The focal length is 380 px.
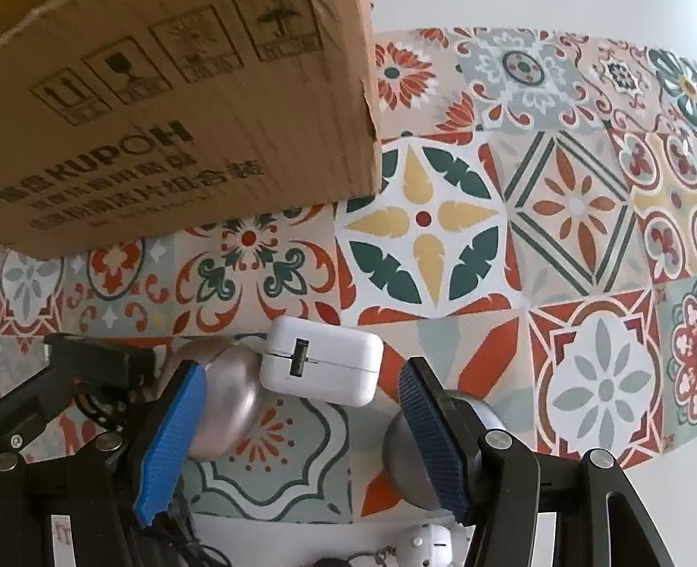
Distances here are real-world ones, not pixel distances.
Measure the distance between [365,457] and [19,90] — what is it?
0.20 m

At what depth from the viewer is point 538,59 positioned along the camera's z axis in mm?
203

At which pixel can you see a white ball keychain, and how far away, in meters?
(423, 545), 0.134 meters

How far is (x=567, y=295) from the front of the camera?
0.566ft

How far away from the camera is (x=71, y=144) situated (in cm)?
9.7

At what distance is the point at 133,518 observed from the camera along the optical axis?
0.05 metres

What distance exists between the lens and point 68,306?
19.8 centimetres

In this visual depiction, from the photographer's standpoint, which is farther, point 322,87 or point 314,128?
point 314,128

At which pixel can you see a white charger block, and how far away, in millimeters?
(325,357), 135 millimeters

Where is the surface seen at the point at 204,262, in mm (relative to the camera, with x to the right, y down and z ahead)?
(-78, -11, 194)

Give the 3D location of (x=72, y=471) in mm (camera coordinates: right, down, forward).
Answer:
(-56, 41, 56)

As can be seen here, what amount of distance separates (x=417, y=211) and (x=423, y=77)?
0.302ft

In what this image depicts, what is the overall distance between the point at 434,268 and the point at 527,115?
11.5 centimetres

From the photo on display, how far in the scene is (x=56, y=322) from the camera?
0.647 feet

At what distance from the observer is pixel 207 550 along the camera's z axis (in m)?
0.15

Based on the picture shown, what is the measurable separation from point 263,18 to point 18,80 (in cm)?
7.0

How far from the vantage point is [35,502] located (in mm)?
49

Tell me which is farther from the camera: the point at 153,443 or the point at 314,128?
the point at 314,128

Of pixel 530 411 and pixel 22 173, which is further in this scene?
pixel 530 411
